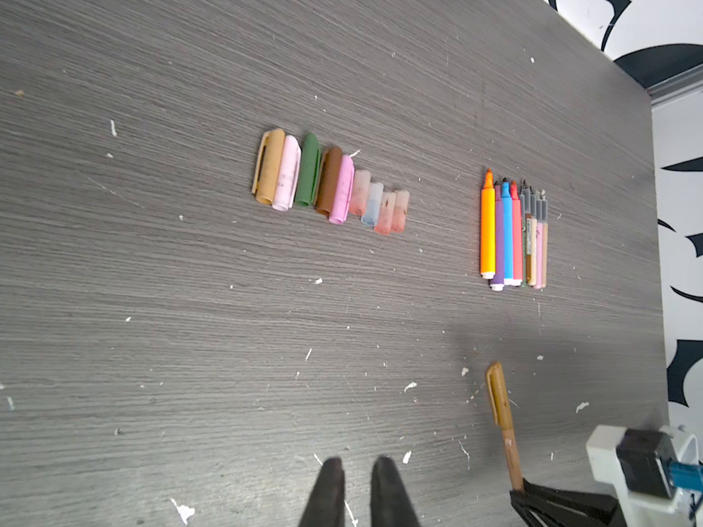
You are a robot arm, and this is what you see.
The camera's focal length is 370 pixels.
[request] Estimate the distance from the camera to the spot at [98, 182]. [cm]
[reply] 25 centimeters
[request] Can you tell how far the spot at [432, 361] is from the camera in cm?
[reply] 38 centimeters
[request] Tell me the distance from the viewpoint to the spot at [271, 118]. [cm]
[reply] 31 centimeters
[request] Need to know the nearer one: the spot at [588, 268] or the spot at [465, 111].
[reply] the spot at [465, 111]
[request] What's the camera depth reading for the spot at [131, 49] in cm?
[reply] 26 centimeters
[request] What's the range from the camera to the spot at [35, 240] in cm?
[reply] 23 centimeters
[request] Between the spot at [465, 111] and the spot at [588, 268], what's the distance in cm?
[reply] 30 centimeters
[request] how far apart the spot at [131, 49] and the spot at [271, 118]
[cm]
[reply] 10 centimeters
